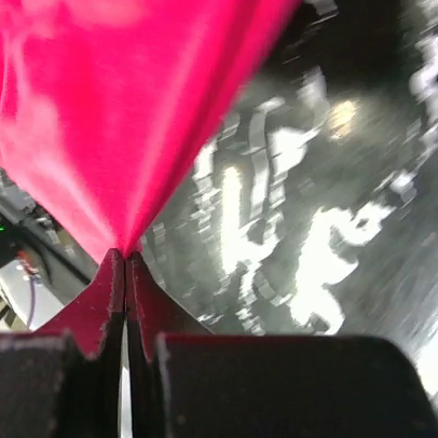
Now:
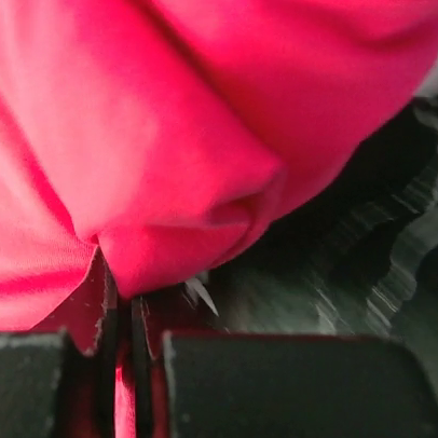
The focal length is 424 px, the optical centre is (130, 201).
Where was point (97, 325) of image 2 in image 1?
on the gripper
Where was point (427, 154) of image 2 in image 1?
out of view
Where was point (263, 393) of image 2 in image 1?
on the gripper
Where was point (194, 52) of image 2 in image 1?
out of view
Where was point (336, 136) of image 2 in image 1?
out of view
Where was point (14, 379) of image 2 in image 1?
on the gripper
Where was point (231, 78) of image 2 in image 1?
out of view
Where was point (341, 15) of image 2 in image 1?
out of view
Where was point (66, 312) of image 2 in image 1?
on the gripper
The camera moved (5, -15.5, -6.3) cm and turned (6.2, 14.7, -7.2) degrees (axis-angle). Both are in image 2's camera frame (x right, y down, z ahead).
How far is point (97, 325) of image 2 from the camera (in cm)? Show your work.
Same point in image 1: it moves with the camera, so can't triangulate
Depth by eye ≈ 8.1 cm
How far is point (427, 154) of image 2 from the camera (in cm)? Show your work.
Same point in image 1: out of view, so can't triangulate
Depth by eye ≈ 8.7 cm
